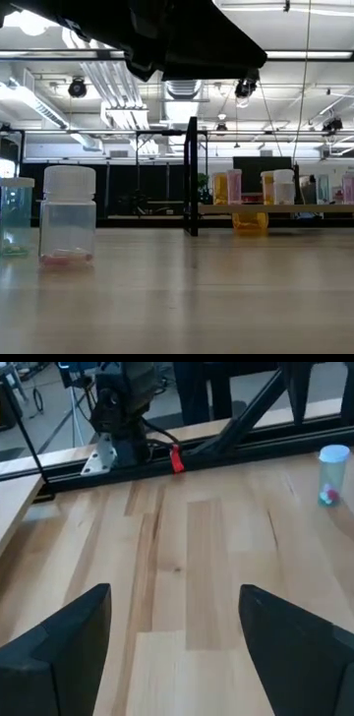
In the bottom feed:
How far left or right of the fingertips is the bluish-capped bottle at x=334, y=475? Report lengths in centimetres. 19.1 cm to the right
In the gripper frame, how far must I translate up or down so I'm aligned with the bluish-capped bottle at x=334, y=475? Report lengths in centimetres. 0.6 cm up
how far till the fingertips are even with the bluish-capped bottle at x=334, y=475
Report lengths in centimetres. 25.1 cm
